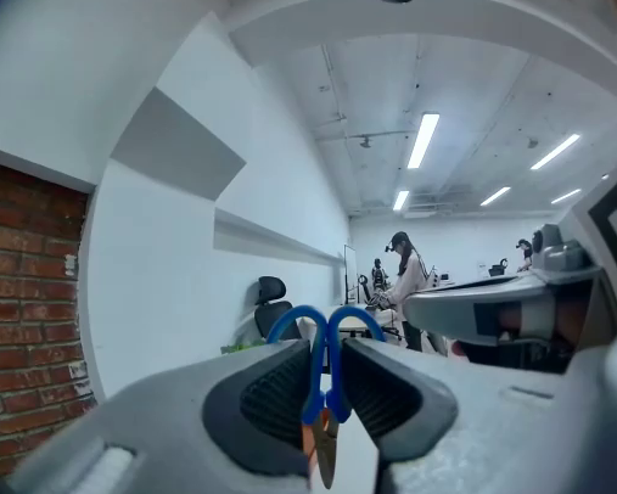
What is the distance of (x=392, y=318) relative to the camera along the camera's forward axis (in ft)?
4.842

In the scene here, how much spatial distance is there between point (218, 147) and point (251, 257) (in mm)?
761

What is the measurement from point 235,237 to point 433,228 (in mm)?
5032

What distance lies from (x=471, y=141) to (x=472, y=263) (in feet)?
10.720

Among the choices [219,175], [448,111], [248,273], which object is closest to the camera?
[219,175]

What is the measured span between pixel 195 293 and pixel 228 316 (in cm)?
42.3

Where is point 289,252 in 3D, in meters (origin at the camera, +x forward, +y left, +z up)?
(1.724, 0.184, -0.051)

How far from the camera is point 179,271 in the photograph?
524 mm

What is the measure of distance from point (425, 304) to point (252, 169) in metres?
1.062

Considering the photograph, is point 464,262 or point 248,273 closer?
point 248,273

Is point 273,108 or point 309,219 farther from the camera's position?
point 309,219

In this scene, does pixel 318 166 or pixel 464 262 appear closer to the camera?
pixel 318 166

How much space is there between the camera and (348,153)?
2.673m

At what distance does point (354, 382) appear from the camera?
0.293 ft

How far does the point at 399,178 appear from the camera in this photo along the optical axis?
3.577 meters

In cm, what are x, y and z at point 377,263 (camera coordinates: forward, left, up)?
(454.6, -179.9, -42.5)

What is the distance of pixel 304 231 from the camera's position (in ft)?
5.643

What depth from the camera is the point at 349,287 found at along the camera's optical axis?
3275mm

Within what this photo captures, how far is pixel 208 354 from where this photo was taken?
22.41 inches

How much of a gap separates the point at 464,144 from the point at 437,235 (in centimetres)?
261.9

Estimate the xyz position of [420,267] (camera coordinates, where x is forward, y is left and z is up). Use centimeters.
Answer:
(142.3, -97.2, -17.3)

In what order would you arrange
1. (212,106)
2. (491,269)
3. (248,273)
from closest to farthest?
(212,106) → (248,273) → (491,269)

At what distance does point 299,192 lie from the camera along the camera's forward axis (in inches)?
65.79
